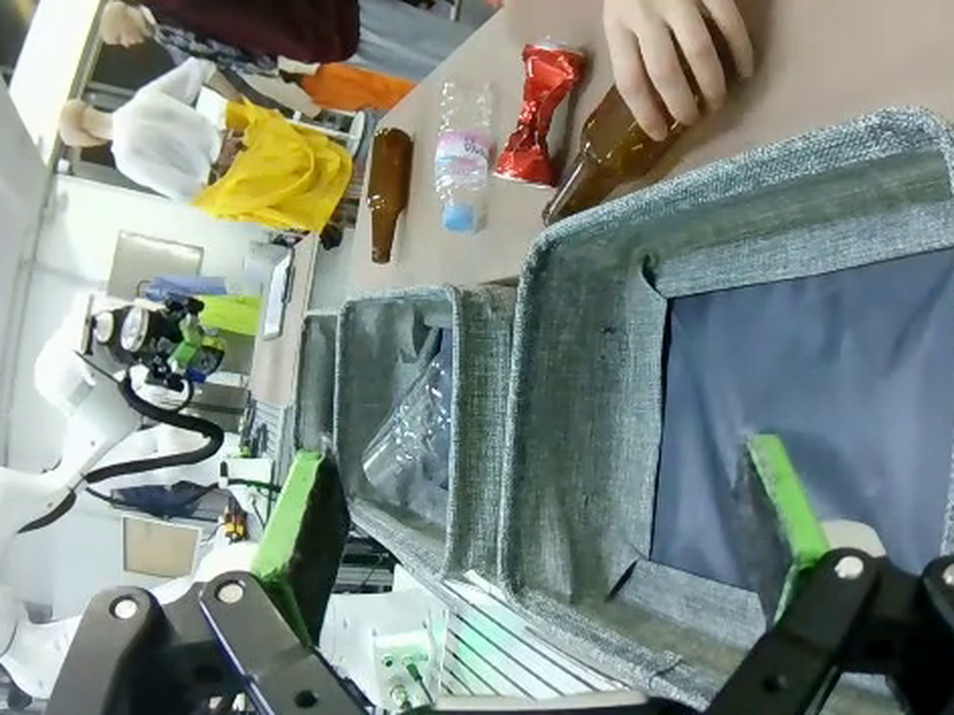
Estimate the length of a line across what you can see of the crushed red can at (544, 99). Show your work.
True size ≈ 11.8 cm
Edge pixels: (524, 182), (558, 45)
Size in the image = √((558 - 524)² + (182 - 45)²) = 141 px
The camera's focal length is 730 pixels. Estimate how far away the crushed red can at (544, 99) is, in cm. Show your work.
Depth = focal length · true size / size in the image = 730 · 11.8 / 141 = 61.1 cm
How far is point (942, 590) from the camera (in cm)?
8.5
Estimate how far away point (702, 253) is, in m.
0.41
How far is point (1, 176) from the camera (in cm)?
391.9
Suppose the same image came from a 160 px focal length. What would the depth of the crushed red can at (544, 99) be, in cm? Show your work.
Depth = focal length · true size / size in the image = 160 · 11.8 / 141 = 13.4 cm
